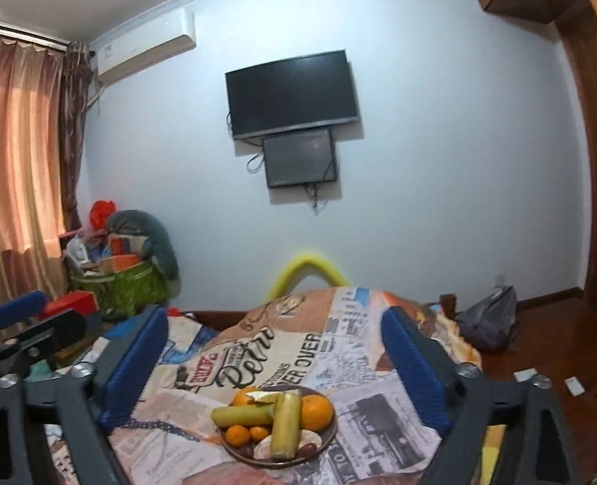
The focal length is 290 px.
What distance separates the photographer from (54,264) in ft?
4.669

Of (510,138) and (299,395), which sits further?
(510,138)

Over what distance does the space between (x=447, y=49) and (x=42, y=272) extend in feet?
9.453

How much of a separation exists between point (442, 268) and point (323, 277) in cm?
72.9

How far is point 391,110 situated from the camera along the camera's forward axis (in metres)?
1.487

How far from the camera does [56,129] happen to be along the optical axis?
4.888ft

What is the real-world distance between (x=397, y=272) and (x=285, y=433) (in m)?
1.454

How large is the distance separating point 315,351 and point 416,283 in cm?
118.2

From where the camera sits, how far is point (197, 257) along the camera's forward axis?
184.7 cm

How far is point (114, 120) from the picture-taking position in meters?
1.758

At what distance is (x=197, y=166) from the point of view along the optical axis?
5.673 feet

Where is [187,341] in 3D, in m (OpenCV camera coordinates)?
(-0.442, 0.405, 1.082)

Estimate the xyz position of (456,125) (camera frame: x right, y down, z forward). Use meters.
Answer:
(0.934, -0.667, 1.437)

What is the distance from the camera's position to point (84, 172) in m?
1.862

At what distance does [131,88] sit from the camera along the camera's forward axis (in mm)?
1693

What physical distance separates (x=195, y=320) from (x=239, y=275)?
627 mm

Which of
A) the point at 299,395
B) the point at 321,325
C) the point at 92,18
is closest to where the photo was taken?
the point at 299,395

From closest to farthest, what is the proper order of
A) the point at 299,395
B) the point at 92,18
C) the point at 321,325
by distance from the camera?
the point at 299,395, the point at 321,325, the point at 92,18

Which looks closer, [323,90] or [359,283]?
[323,90]

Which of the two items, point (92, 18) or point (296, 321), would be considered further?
point (92, 18)

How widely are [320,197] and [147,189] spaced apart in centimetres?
117.4

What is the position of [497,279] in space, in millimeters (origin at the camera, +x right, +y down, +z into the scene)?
(1300, 246, 1583)

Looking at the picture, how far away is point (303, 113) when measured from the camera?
149.6 centimetres
